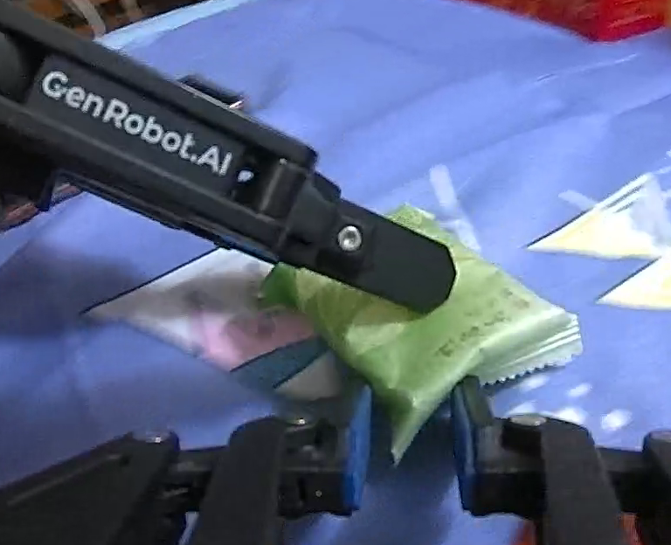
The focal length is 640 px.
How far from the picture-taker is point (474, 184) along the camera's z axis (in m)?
0.249

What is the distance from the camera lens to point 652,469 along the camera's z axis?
79 millimetres

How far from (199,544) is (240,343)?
136 millimetres

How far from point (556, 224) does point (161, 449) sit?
18.0cm

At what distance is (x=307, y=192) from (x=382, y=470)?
0.226 feet

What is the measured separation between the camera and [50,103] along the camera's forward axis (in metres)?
0.104

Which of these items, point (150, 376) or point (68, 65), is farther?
point (150, 376)

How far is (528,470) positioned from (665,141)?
23.0 cm

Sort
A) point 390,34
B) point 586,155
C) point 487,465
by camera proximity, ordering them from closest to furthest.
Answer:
point 487,465
point 586,155
point 390,34

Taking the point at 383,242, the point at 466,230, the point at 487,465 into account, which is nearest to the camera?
the point at 487,465

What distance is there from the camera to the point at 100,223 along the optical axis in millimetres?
259

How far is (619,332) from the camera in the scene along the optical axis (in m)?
0.180

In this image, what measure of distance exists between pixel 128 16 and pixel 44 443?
0.703m

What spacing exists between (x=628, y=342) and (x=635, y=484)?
0.345ft

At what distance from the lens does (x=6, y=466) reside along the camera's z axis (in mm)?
166

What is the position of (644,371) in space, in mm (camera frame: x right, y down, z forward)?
(86, 29, 166)

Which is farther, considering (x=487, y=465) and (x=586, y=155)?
(x=586, y=155)

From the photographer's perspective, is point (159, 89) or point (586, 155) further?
point (586, 155)

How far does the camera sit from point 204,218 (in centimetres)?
12.3

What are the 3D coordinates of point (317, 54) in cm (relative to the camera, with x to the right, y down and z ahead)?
(-1.3, -13.8, 39.9)

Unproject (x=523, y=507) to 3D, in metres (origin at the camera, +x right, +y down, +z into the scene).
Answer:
(0.028, 0.036, 0.091)

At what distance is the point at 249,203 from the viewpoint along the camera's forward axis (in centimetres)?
13.1

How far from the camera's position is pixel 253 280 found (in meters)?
0.221
